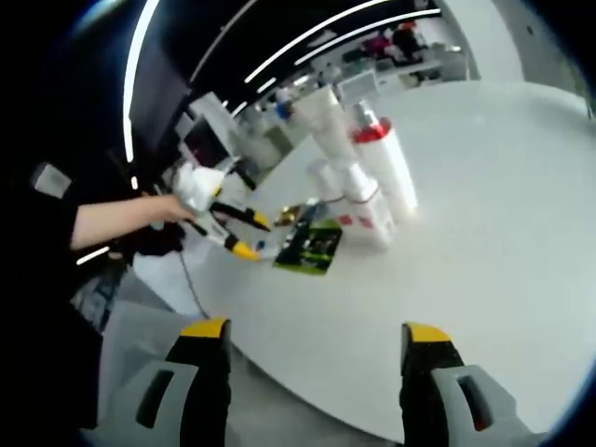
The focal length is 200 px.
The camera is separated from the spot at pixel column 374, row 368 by 0.139 m.
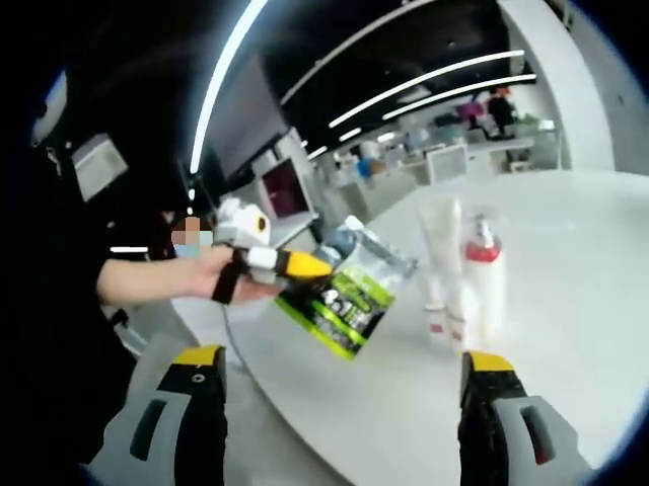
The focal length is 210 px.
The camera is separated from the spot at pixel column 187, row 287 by 0.246 m.
